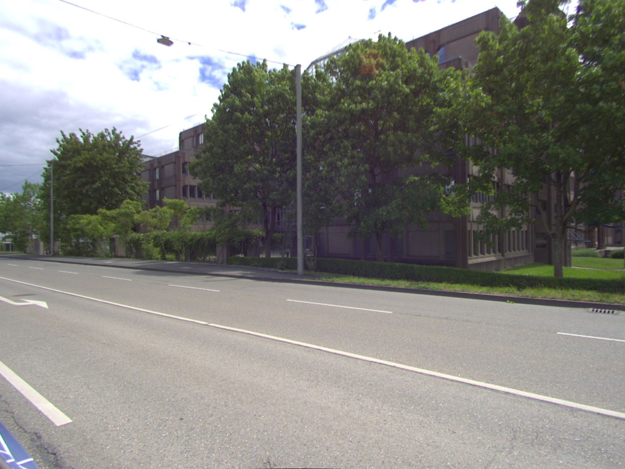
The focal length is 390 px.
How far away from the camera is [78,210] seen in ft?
138

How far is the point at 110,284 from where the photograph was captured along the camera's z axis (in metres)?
14.8

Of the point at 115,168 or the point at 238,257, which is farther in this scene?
the point at 115,168

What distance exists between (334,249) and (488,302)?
22.9 meters

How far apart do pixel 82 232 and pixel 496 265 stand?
123ft

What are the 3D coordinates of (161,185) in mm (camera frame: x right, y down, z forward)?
(-21125, -6683, 53830)

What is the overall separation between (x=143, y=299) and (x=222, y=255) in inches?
662

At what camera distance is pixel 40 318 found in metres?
7.81

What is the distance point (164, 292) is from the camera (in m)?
12.1

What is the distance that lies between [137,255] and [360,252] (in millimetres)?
21111

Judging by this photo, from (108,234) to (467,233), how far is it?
97.1 ft

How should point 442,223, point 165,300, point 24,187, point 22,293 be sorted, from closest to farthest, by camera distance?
point 165,300
point 22,293
point 442,223
point 24,187

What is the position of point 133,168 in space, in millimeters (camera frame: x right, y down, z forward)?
(-21224, -7610, 45526)

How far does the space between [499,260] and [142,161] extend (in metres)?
40.2

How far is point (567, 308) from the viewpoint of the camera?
28.7 feet

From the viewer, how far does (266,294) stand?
38.4 ft

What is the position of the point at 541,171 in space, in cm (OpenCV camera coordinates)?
(874, -233, 1506)

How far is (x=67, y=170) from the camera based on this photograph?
138 ft

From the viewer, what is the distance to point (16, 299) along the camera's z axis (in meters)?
10.7

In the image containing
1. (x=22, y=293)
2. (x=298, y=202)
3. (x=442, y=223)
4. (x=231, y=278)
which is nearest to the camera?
(x=22, y=293)

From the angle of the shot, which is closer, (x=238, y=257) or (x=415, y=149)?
(x=415, y=149)

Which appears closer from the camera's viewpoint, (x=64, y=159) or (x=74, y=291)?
(x=74, y=291)

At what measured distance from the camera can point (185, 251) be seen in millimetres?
29950
